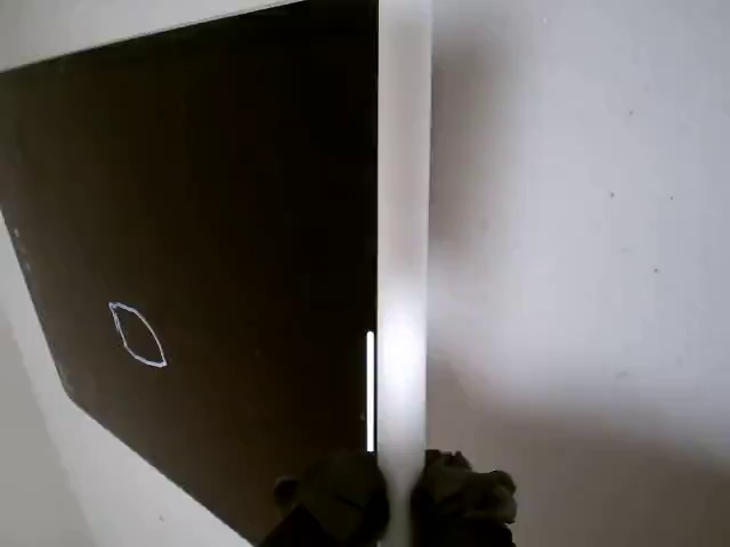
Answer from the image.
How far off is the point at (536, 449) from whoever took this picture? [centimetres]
8.4 cm

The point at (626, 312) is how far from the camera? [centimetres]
6.6 cm

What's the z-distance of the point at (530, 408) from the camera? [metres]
0.082 m

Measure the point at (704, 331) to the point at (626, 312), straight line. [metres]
0.010 m

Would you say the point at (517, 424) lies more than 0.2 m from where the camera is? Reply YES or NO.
NO

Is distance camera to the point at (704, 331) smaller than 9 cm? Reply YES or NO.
YES

